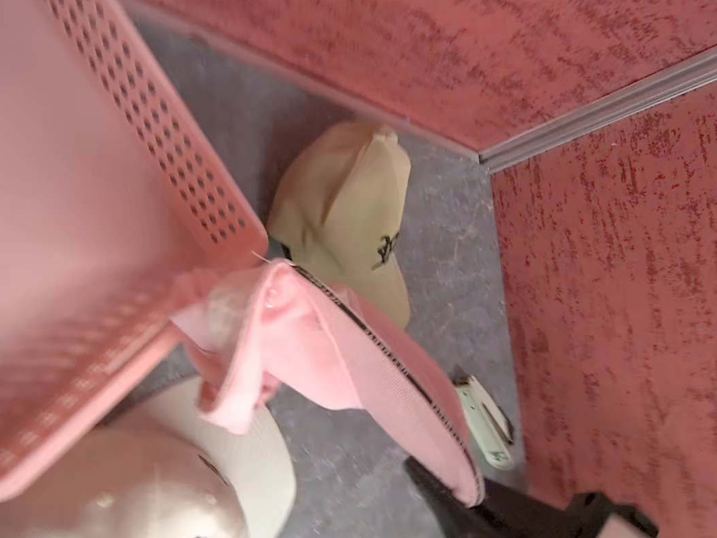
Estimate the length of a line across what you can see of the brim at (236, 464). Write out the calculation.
Physical size ≈ 17.4 cm
Edges: (162, 389), (287, 516)
Apparent size = √((287 − 162)² + (516 − 389)²) = 178 px
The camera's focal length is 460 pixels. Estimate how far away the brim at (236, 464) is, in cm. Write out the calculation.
Distance from the camera = focal length × physical size / apparent size = 460 × 17.4 / 178 = 45.0 cm
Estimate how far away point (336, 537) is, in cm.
50.0
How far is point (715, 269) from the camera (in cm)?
65.4
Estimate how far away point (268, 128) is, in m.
0.523
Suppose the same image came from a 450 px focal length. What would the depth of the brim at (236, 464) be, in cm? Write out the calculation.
Distance from the camera = focal length × physical size / apparent size = 450 × 17.4 / 178 = 44.0 cm
